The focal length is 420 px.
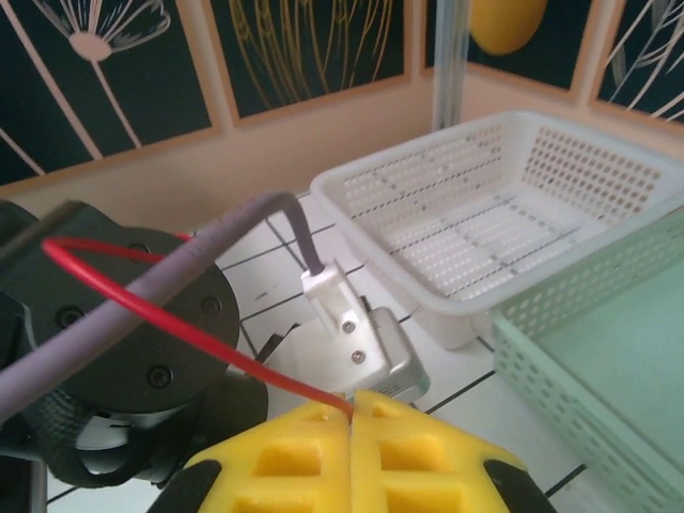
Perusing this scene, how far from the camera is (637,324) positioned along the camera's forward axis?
412mm

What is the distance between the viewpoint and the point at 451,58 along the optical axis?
747 mm

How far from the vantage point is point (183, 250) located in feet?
0.292

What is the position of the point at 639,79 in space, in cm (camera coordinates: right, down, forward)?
(36.6, -22.3, 51.4)

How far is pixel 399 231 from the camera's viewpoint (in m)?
0.557

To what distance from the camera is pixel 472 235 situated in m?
0.543

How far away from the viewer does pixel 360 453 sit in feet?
0.216

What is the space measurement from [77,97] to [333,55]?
1.211ft

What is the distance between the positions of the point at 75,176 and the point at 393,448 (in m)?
0.644

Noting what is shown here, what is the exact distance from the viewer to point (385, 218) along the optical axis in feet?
1.807

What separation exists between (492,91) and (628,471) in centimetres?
62.5

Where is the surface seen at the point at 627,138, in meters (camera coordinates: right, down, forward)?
(0.376, -0.161, 0.549)

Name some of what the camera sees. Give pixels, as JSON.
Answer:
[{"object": "red cable", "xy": [182, 327]}]

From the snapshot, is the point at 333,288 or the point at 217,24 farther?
the point at 217,24

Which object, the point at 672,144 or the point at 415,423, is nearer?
the point at 415,423

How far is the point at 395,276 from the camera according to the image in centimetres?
35.6

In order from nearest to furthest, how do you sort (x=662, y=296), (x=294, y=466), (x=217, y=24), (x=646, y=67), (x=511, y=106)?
(x=294, y=466), (x=662, y=296), (x=646, y=67), (x=217, y=24), (x=511, y=106)

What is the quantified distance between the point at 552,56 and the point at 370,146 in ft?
1.055
